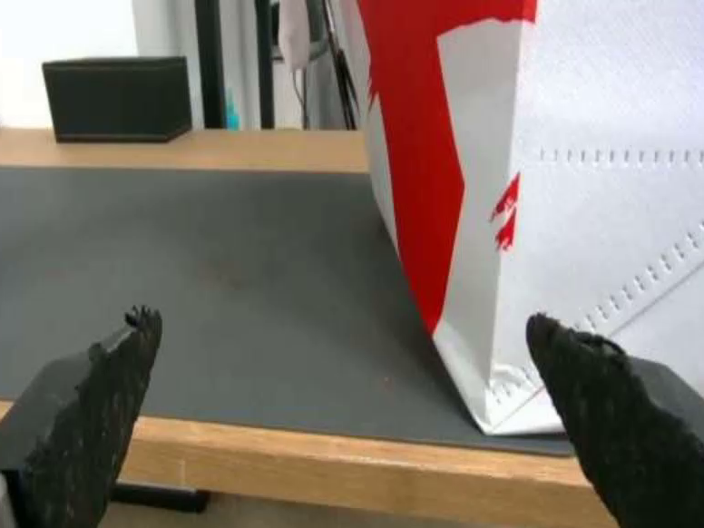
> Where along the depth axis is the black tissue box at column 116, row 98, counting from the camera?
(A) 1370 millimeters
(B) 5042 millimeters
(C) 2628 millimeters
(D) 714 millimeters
D
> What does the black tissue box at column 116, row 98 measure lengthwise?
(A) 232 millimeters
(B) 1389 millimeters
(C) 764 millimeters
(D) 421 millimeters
A
